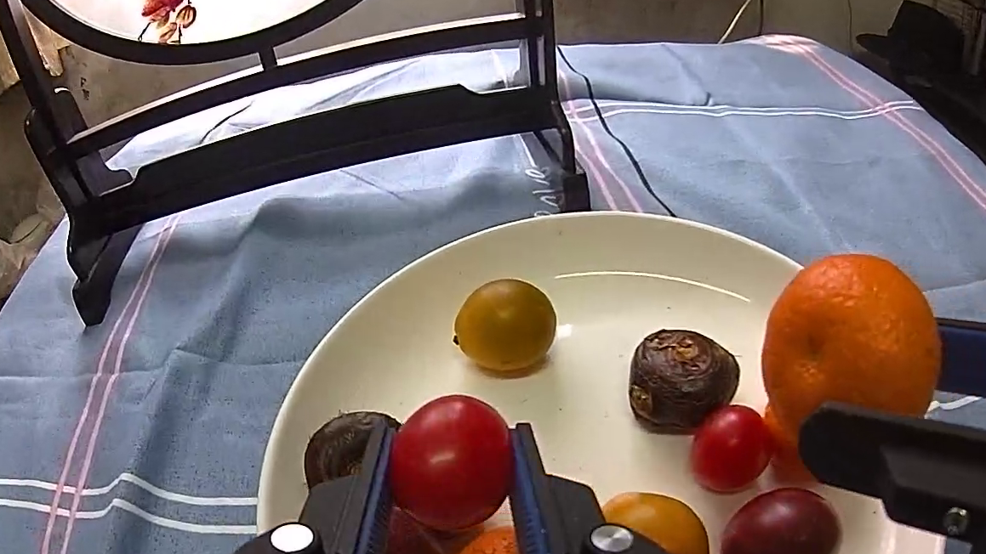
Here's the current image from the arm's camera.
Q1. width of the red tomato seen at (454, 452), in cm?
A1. 2.6 centimeters.

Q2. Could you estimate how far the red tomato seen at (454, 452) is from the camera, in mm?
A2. 104 millimeters.

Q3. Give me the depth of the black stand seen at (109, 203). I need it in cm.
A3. 32.8 centimeters.

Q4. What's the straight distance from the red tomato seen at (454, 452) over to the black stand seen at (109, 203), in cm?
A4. 35.8 centimeters.

